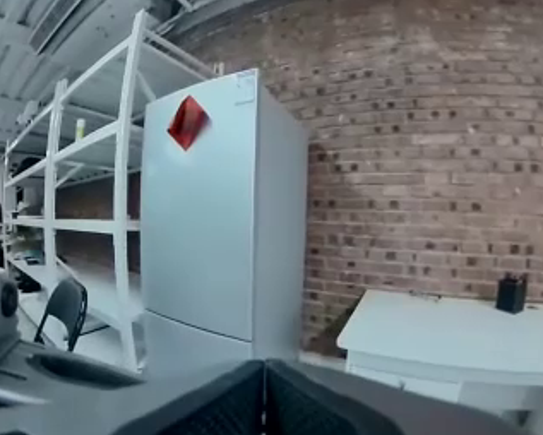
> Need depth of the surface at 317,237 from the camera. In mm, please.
~1277 millimetres
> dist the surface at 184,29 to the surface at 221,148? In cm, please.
~167.8 centimetres
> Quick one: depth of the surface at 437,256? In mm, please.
~1030 millimetres
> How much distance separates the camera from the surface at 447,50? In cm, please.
~98.6 centimetres
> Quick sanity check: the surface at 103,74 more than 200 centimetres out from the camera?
No
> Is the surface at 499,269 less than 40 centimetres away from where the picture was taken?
No
